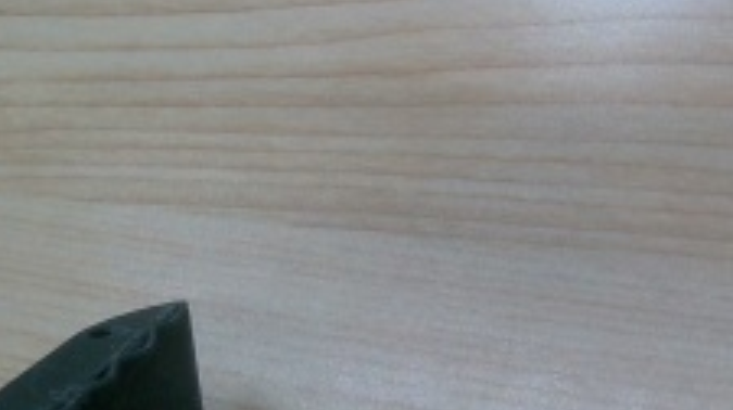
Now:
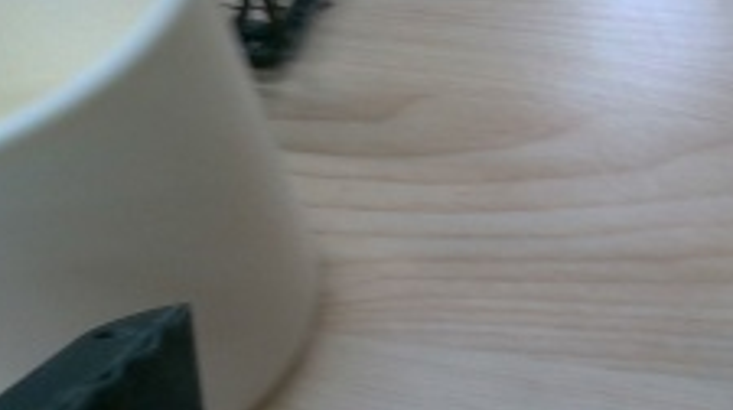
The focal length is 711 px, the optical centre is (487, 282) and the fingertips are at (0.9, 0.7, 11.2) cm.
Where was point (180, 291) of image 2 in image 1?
out of view
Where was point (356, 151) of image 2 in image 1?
out of view
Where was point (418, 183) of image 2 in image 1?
out of view
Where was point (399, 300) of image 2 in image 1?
[15, 135]
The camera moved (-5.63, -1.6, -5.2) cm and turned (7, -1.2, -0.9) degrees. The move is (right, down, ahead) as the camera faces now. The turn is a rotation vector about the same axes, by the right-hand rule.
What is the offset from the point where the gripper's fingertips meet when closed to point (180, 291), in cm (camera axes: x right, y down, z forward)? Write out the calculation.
In image 1: out of view, so can't triangulate
Estimated depth ≈ 11.9 cm
Right of the camera = (x − centre x) × depth ÷ focal length = (180 − 487) × 11.9 ÷ 711 = -5.1 cm
Down from the camera = (y − centre y) × depth ÷ focal length = (291 − 282) × 11.9 ÷ 711 = 0.2 cm
From the fingertips = (right, down, depth) − fingertips = (-5.1, 0.2, 11.9) − (0.9, 0.7, 11.2) = (-6.0, -0.5, 0.7) cm
Is that point where the fingertips would close? no
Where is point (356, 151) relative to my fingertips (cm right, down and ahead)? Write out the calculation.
In image 1: out of view, so can't triangulate
Estimated depth ≈ 20.5 cm
Right of the camera = (x − centre x) × depth ÷ focal length = (356 − 487) × 20.5 ÷ 711 = -3.8 cm
Down from the camera = (y − centre y) × depth ÷ focal length = (151 − 282) × 20.5 ÷ 711 = -3.8 cm
From the fingertips = (right, down, depth) − fingertips = (-3.8, -3.8, 20.5) − (0.9, 0.7, 11.2) = (-4.7, -4.5, 9.3) cm
Is that point where the fingertips would close? no
